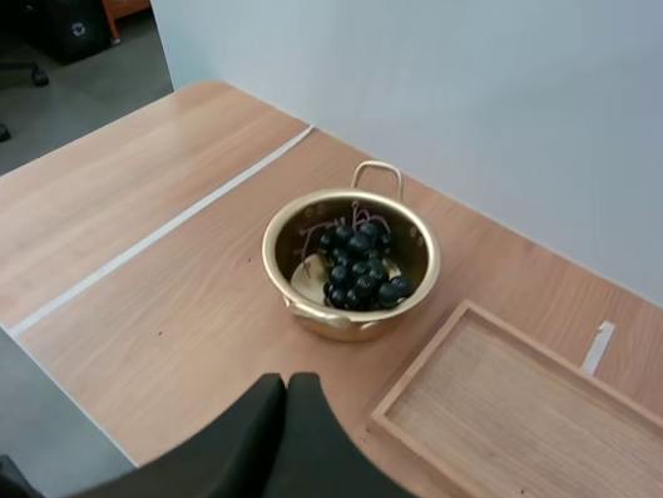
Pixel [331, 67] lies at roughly 62.0 centimeters from the camera.
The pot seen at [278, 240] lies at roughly 46.8 centimeters from the camera.
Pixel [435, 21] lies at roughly 49.2 centimeters from the camera.
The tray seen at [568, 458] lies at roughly 38.7 centimeters from the camera.
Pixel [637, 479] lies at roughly 37.6 centimeters from the camera.
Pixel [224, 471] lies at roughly 6.7 centimeters from the camera.
